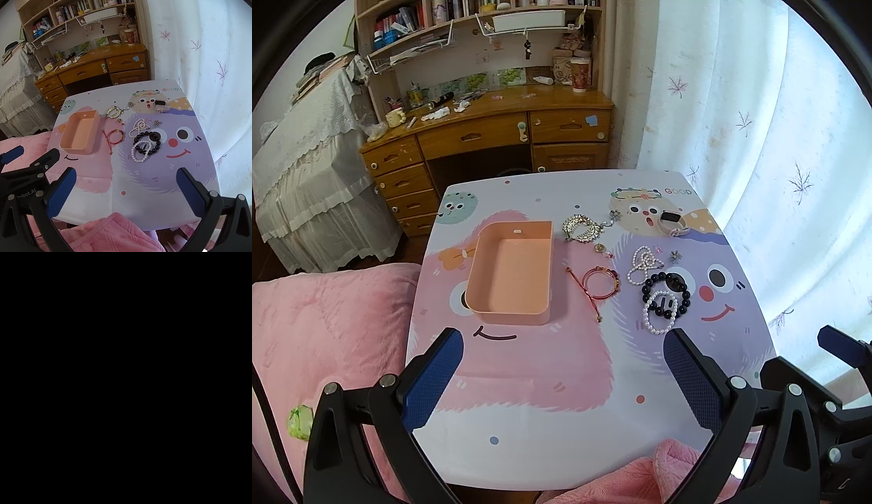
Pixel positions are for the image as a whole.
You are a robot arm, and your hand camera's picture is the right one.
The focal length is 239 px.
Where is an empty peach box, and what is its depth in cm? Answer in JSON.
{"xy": [512, 271], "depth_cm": 41.1}
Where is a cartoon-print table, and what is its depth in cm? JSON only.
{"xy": [554, 372], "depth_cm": 31.3}
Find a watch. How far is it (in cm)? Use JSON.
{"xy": [670, 224], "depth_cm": 47.8}
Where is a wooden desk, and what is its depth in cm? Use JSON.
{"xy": [499, 128], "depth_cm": 82.8}
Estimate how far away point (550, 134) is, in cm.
87.7
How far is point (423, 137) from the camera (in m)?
0.79
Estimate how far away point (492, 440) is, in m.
0.25
